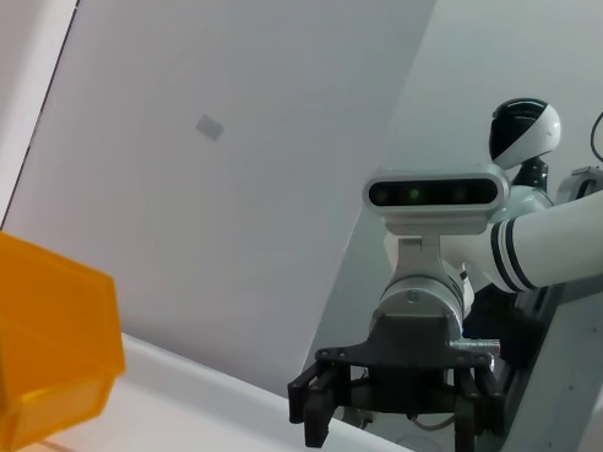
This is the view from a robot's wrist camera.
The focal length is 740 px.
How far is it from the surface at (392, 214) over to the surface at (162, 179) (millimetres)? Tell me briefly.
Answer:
Taking depth into account, the surface at (392, 214) and the surface at (162, 179) are 425 millimetres apart.
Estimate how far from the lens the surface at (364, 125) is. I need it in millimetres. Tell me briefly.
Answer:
Looking through the camera, the surface at (364, 125) is about 871 millimetres away.
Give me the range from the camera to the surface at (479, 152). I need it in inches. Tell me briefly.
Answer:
The surface at (479, 152) sits 98.2 inches from the camera.
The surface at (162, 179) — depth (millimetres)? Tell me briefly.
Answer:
The camera is separated from the surface at (162, 179) by 886 millimetres.
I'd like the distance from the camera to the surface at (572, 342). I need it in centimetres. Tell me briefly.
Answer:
The distance from the camera to the surface at (572, 342) is 195.9 centimetres.
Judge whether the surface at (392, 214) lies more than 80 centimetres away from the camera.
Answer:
No
